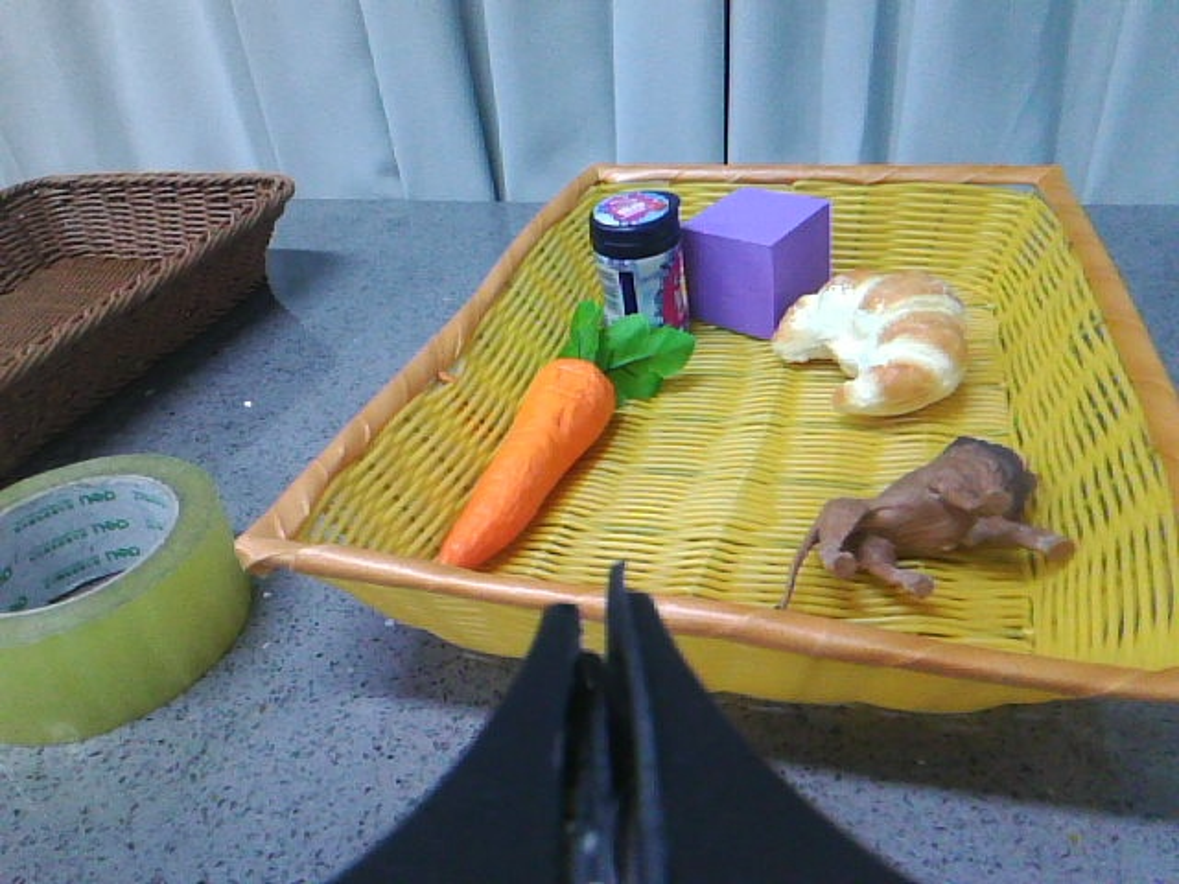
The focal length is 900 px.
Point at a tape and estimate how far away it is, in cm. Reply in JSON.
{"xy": [124, 588], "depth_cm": 31.5}
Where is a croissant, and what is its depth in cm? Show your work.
Location: (890, 326)
Edge pixels: (772, 343), (966, 343)
Apparent span = 966 - 772 = 194 px
Real span: about 9.6 cm
Distance = focal length * real span / apparent span = 900 * 9.6 / 194 = 44.5 cm
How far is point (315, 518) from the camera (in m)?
0.314
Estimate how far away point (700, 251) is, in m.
0.506
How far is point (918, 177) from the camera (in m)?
0.542
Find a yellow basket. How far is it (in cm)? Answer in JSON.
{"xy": [706, 483], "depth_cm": 40.9}
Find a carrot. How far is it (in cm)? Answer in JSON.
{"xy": [616, 363], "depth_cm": 46.4}
